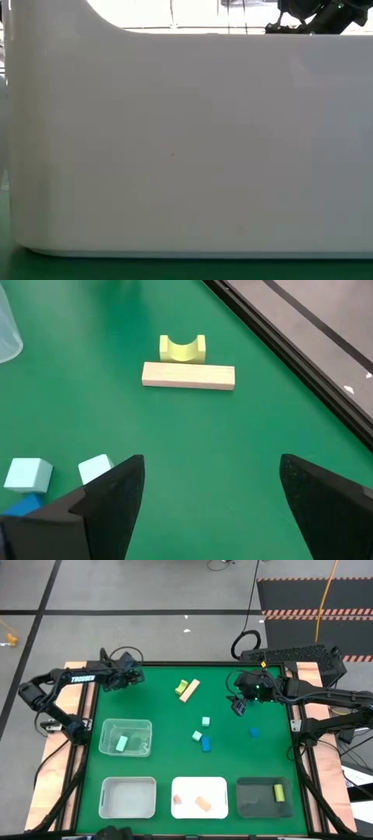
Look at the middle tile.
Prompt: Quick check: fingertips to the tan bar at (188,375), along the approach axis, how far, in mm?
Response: About 230 millimeters, forward only.

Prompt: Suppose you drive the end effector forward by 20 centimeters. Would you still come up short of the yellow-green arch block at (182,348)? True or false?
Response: True

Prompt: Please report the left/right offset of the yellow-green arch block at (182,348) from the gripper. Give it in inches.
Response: 0.7 inches to the left.

